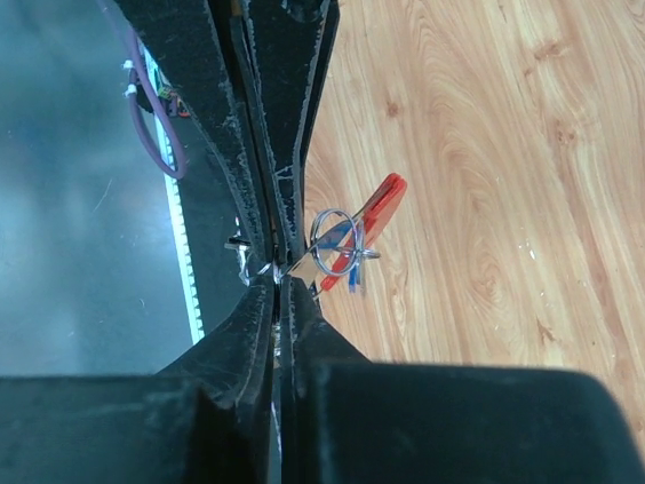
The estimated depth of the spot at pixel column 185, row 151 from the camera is 19.9 inches.
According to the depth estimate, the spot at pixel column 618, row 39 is 20.3 inches from the camera.
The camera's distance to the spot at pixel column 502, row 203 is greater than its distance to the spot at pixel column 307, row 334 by 15.9 inches.
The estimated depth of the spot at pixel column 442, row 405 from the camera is 1.3 inches.
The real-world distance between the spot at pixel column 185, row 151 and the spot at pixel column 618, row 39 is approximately 18.0 inches.
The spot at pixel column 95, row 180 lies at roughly 20.0 inches from the camera.
